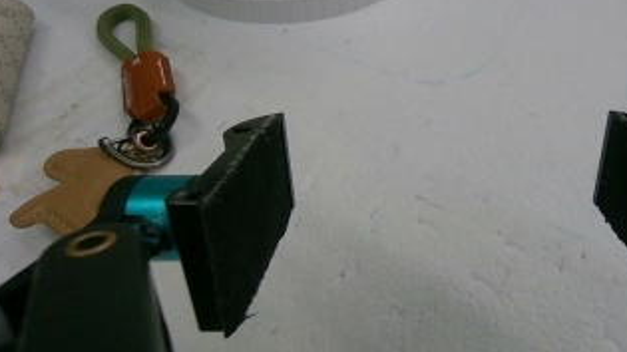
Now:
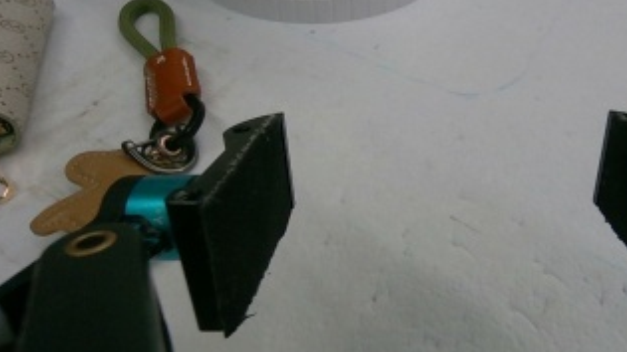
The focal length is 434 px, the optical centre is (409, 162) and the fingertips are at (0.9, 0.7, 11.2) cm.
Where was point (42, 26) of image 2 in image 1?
[22, 36]
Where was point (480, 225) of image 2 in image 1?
[445, 203]
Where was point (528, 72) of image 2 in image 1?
[493, 60]
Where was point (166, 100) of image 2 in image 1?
[142, 99]
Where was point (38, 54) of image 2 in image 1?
[18, 62]
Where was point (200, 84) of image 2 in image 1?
[174, 83]
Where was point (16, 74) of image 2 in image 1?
out of view
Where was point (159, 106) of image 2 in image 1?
[136, 105]
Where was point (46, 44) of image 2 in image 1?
[26, 53]
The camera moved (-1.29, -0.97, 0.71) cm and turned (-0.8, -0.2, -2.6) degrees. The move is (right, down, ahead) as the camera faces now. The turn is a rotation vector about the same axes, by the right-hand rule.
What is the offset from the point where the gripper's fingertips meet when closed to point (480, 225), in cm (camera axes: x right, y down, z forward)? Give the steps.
In image 1: (445, 203)
Lens distortion: small
Corrected for the turn = (445, 203) rotated by (0.8, 0.2, 2.6) degrees = (445, 199)
Shift in x = 445 - 480 = -35 px
Pixels from centre = 445 - 409 = 36 px
Depth = (focal length * move right - pixels from centre * move ahead) / shift = (434 * (-1.29) - 36 * 0.71) / (-35) = (-559.86 - 25.56) / (-35) = -585.42 / (-35) = 16.7 cm
Right of the camera = (x - centre x) * depth / focal length = (480 - 409) * 16.7 / 434 = 2.7 cm
Down from the camera = (y - centre y) * depth / focal length = (225 - 162) * 16.7 / 434 = 2.4 cm
From the fingertips = (right, down, depth) - fingertips = (2.7, 2.4, 16.7) - (0.9, 0.7, 11.2) = (1.8, 1.7, 5.5) cm
Between the fingers? no
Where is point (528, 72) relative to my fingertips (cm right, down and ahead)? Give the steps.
In image 1: (493, 60)
Lens distortion: small
Corrected for the turn = (493, 60) rotated by (0.8, 0.2, 2.6) degrees = (500, 57)
Shift in x = 500 - 528 = -28 px
Pixels from centre = 500 - 409 = 91 px
Depth = (focal length * move right - pixels from centre * move ahead) / shift = (434 * (-1.29) - 91 * 0.71) / (-28) = (-559.86 - 64.61) / (-28) = -624.47 / (-28) = 22.3 cm
Right of the camera = (x - centre x) * depth / focal length = (528 - 409) * 22.3 / 434 = 6.1 cm
Down from the camera = (y - centre y) * depth / focal length = (72 - 162) * 22.3 / 434 = -4.6 cm
From the fingertips = (right, down, depth) - fingertips = (6.1, -4.6, 22.3) - (0.9, 0.7, 11.2) = (5.2, -5.3, 11.1) cm
Between the fingers? no
